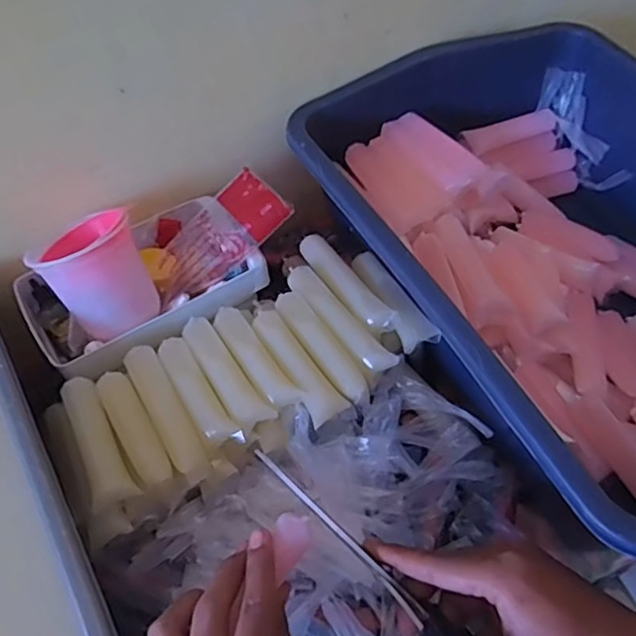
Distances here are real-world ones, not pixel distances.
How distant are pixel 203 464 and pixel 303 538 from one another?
11.1 centimetres

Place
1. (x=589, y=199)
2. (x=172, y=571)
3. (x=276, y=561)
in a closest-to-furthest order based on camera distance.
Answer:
(x=276, y=561) < (x=172, y=571) < (x=589, y=199)

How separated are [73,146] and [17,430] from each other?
0.741 feet

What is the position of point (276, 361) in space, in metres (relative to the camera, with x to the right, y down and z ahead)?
(-0.033, 0.035, 0.479)

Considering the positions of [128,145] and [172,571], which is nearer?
[172,571]

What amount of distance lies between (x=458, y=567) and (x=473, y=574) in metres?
0.010

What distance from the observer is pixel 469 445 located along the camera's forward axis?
18.52 inches

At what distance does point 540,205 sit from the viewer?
2.050 ft

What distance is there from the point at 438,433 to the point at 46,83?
40.3 centimetres

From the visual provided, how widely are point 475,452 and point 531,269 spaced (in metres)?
0.177

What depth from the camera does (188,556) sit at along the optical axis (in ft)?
1.442

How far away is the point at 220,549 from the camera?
0.445 meters

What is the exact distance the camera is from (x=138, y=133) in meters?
0.512

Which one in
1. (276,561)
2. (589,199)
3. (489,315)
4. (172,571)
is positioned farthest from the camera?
(589,199)

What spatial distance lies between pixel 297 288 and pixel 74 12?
25.8cm

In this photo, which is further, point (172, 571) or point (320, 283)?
point (320, 283)

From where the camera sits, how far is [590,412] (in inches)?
18.63

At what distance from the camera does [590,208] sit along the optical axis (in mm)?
681

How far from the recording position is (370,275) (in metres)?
0.529

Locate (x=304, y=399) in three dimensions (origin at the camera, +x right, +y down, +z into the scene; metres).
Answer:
(-0.010, 0.064, 0.464)

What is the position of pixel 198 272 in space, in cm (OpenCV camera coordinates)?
(-10.5, -3.9, 53.5)

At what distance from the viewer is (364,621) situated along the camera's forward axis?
0.426 metres

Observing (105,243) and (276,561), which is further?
(105,243)
